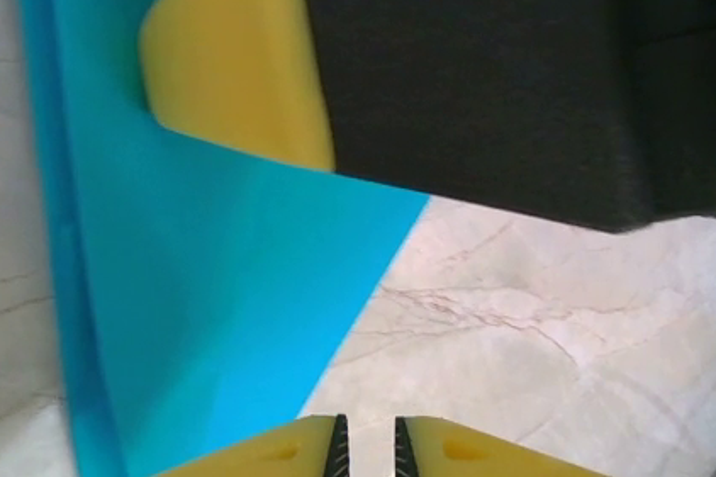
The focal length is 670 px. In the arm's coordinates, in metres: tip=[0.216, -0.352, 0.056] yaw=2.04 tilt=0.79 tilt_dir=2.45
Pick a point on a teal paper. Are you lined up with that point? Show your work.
Teal paper: pixel (218, 270)
Where the gripper would land if it went straight down: (224, 365)
Offset right in the image: about -0.001 m
Offset up in the image: about 0.018 m
Image right, in the arm's axes = (cos(yaw), sin(yaw)) = (cos(2.04), sin(2.04)) = (-0.452, 0.892)
Image up, in the arm's axes = (-sin(yaw), cos(yaw)) = (-0.892, -0.452)
Move = offset right * image right + offset up * image up = -0.001 * (-0.452, 0.892) + 0.018 * (-0.892, -0.452) = (-0.016, -0.009) m
Target = tip + move = (0.216, -0.352) + (-0.016, -0.009) = (0.200, -0.361) m
Length of the move = sqrt((-0.016)^2 + (-0.009)^2) = 0.018 m
Lined up (within 0.02 m)? 0.018 < 0.02, so yes
